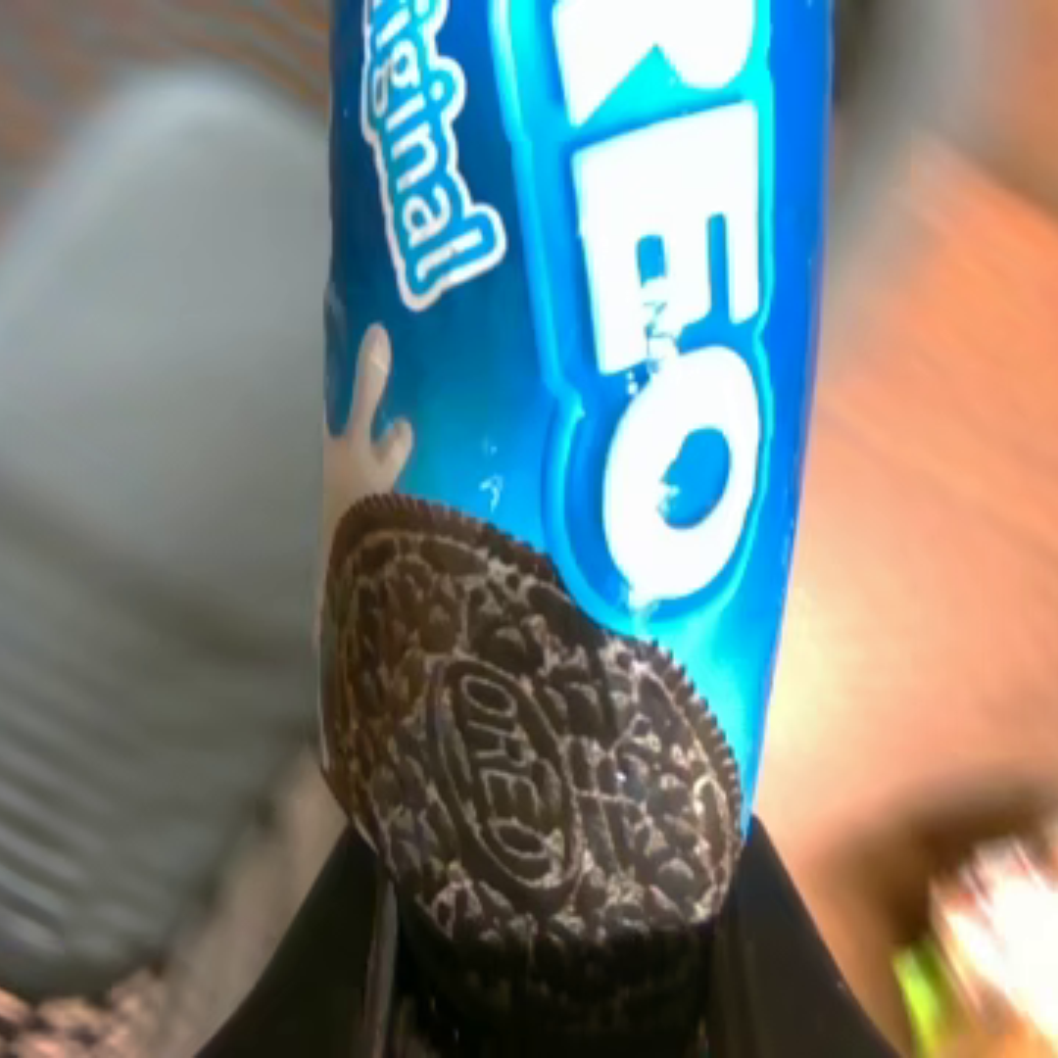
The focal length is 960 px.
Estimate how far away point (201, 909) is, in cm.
38.5
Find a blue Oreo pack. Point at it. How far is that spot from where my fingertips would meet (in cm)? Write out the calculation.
Where the fingertips would meet: pixel (529, 870), depth ≈ 9.5 cm
Blue Oreo pack: pixel (583, 136), depth ≈ 6.8 cm
Forward = object depth - fingertip depth = 6.8 - 9.5 = -2.7 cm
Right of the fingertips ≈ 0.4 cm
Down from the fingertips ≈ -6.2 cm
Straight-line distance = √(forward² + right² + down²) = √((-2.7)² + 0.4² + (-6.2)²) = 6.8 cm
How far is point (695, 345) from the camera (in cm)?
7.0
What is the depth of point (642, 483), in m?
0.071
